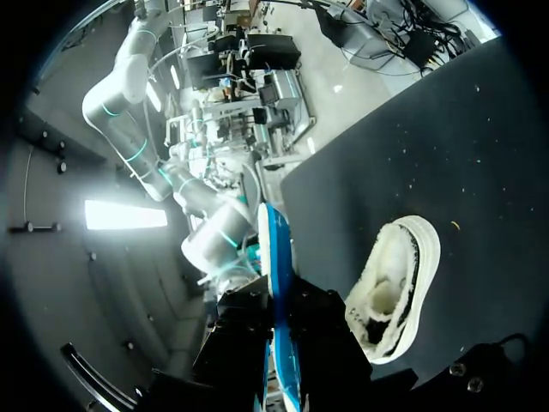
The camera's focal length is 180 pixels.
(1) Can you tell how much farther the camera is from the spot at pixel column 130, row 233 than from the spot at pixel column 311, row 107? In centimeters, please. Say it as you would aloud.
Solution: Ninety-four centimetres
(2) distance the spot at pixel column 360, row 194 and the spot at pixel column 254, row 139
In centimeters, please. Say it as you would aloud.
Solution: Three hundred twenty-six centimetres
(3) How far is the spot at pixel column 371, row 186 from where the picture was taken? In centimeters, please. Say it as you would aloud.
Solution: Twenty-five centimetres
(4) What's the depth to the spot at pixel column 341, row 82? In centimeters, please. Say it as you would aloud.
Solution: One hundred eight centimetres
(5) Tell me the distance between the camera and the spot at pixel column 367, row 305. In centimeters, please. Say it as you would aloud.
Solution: Eighteen centimetres
